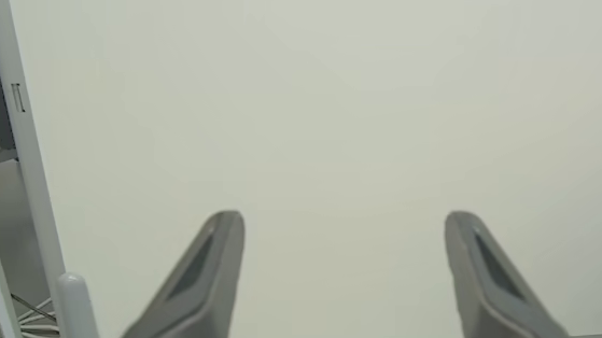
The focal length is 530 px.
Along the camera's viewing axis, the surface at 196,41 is 26.4 inches out.
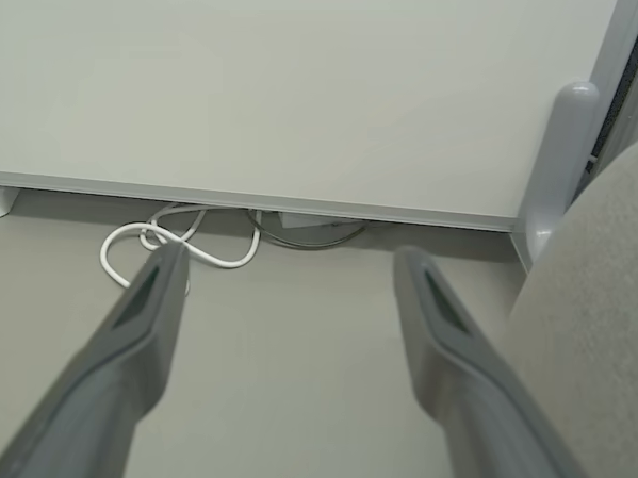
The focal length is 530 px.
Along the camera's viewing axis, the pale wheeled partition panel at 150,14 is 19.7 inches out.
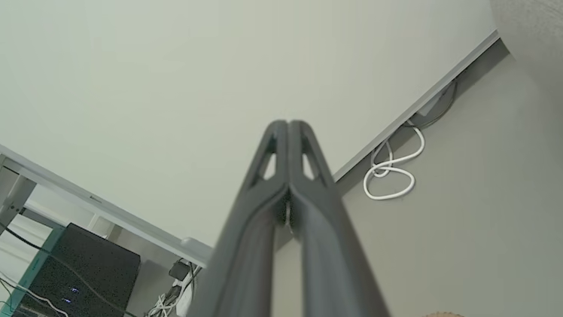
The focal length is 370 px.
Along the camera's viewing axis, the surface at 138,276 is 89.7 inches out.
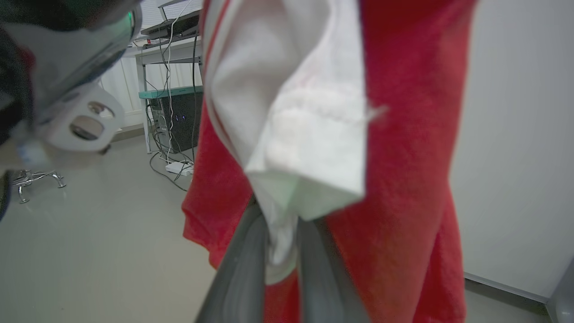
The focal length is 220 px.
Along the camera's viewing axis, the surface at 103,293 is 26.7 inches out.
